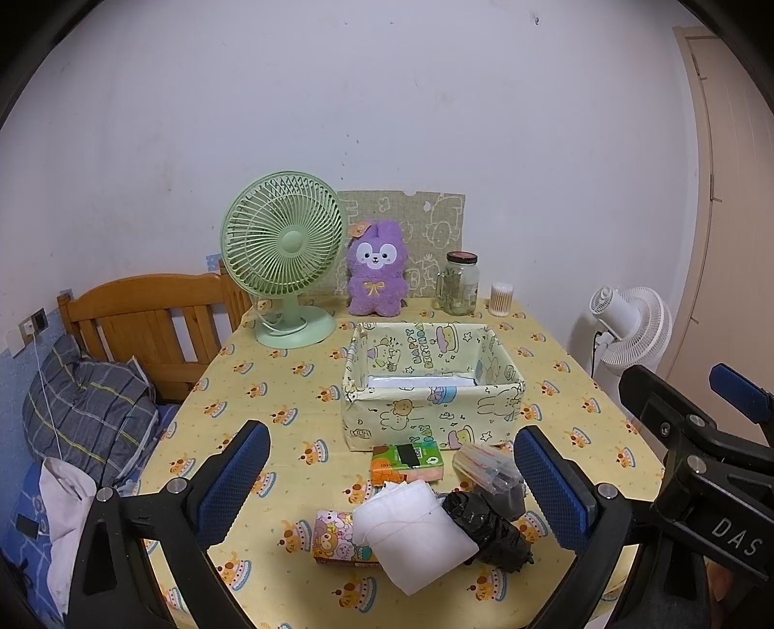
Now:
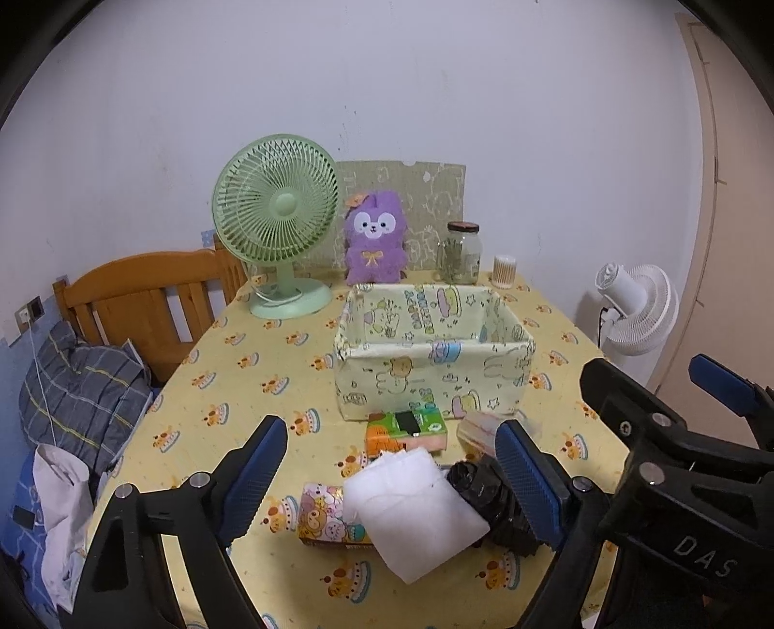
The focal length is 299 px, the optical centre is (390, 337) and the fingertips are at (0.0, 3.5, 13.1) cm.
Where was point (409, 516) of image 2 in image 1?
[410, 539]
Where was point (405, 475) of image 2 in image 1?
[406, 505]
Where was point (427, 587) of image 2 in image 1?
[425, 598]
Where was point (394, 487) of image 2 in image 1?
[397, 515]
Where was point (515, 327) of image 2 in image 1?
[507, 367]
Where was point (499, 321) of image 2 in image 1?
[493, 359]
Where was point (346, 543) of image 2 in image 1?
[355, 561]
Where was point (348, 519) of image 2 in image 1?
[357, 542]
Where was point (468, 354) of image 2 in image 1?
[463, 396]
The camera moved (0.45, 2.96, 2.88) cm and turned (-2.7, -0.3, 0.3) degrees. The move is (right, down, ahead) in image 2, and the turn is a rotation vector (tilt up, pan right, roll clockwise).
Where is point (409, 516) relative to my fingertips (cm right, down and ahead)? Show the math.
In image 1: (410, 539)
Lens distortion: too large to triangulate
Depth by eye ≈ 17.4 cm
Right of the camera ≈ 1.3 cm
Down from the camera ≈ 12.0 cm
From the fingertips = (right, down, depth) - fingertips = (1.3, 12.0, 17.4) - (0.0, 3.5, 13.1) = (1.3, 8.5, 4.3) cm
If I closed now, would that point be between the fingertips? no
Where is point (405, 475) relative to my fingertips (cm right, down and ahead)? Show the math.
In image 1: (406, 505)
Lens distortion: too large to triangulate
Depth by eye ≈ 20.0 cm
Right of the camera ≈ 1.0 cm
Down from the camera ≈ 10.0 cm
From the fingertips = (right, down, depth) - fingertips = (1.0, 10.0, 20.0) - (0.0, 3.5, 13.1) = (1.0, 6.5, 6.9) cm
If I closed now, would that point be between the fingertips? no
